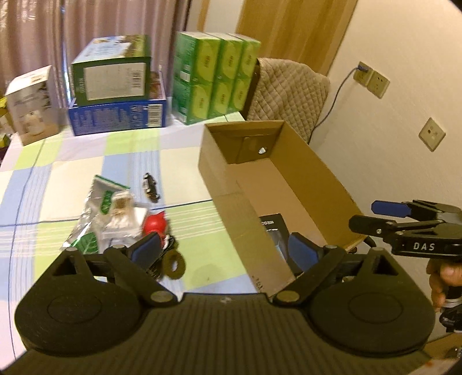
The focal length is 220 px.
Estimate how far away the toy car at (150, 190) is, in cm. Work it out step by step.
Physical size ≈ 6.7 cm
Edge pixels: (146, 172), (154, 203)
Size in pixels = sqrt((154 - 146)^2 + (203 - 172)^2) = 32 px
Depth = focal length * physical size / size in pixels = 220 * 6.7 / 32 = 46.1 cm
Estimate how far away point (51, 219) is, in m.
0.339
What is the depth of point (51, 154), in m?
0.438
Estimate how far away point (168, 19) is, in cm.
105.4
